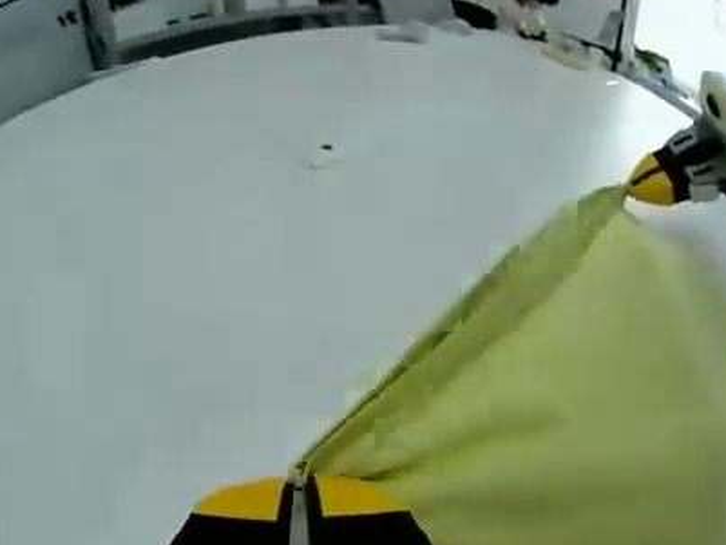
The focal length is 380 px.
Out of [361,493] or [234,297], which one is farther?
[234,297]

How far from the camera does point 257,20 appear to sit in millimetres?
2139

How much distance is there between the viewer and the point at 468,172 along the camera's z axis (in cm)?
32.0

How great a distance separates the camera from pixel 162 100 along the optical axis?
1.403 ft

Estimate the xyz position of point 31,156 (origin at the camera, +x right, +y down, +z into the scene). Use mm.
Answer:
(-394, -156, 326)

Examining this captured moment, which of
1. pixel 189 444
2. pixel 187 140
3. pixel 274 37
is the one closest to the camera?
pixel 189 444

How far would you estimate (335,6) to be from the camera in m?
1.967

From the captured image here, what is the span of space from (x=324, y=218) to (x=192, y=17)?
2079 millimetres

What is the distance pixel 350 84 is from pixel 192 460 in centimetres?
48.4

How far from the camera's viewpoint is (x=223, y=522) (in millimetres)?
74

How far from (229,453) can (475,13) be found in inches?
70.13

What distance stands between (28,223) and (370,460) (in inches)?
12.61

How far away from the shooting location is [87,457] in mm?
121

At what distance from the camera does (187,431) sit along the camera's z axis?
0.459 feet

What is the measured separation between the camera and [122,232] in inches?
8.94

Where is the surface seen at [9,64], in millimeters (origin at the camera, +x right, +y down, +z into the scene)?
(-1789, -1209, 1164)

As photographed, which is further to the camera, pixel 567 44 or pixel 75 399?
pixel 567 44

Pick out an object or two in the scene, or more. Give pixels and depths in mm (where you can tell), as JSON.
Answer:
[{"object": "white table", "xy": [107, 267], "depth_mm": 203}, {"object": "yellow-green garment", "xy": [576, 375]}]
